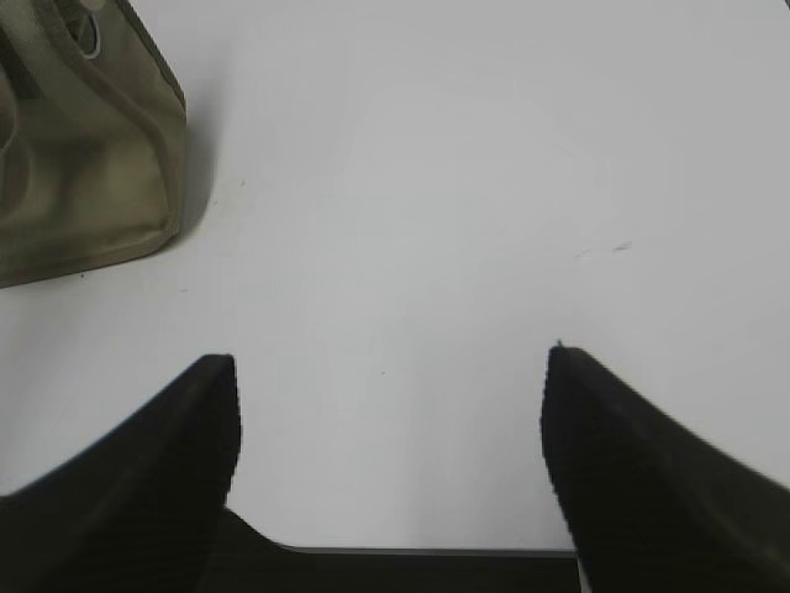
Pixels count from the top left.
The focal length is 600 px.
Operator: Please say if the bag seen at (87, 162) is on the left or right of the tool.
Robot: Left.
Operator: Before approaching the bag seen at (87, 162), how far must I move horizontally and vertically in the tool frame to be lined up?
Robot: Left by 20.4 cm; down by 3.0 cm.
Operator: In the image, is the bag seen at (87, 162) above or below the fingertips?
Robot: Above.
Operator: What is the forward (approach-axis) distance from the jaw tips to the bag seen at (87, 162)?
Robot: 32.0 cm.
